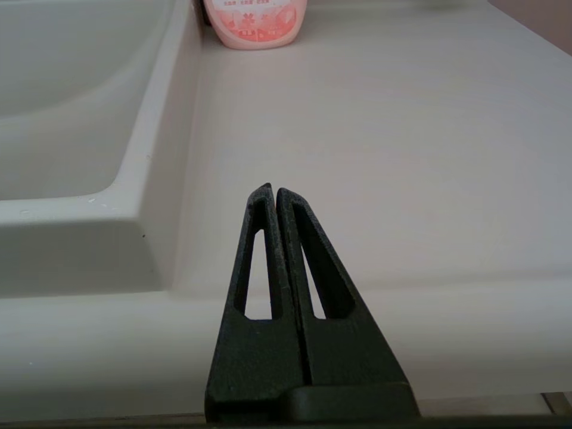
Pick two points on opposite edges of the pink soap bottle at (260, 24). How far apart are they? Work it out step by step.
Real size ≈ 9.2 cm
Endpoints: (212, 24), (301, 24)
Size in the image = 301 - 212 = 89 px
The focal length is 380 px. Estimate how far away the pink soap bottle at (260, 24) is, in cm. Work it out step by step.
Distance from the camera = focal length × real size / size in the image = 380 × 9.2 / 89 = 39.3 cm
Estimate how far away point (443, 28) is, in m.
0.417
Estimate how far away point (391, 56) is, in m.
0.380
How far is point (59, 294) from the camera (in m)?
0.197
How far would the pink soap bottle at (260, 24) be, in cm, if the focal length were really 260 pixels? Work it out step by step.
Distance from the camera = focal length × real size / size in the image = 260 × 9.2 / 89 = 26.9 cm
